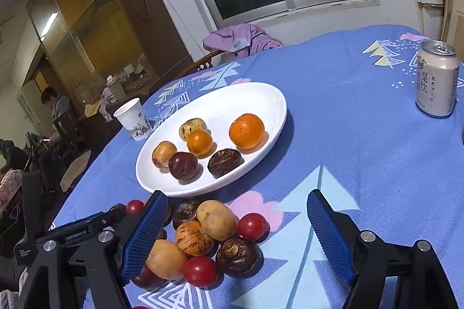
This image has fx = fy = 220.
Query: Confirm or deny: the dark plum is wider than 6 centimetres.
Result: no
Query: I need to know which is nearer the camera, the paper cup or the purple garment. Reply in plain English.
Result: Pretty sure it's the paper cup.
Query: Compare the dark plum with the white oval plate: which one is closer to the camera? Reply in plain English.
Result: Pretty sure it's the dark plum.
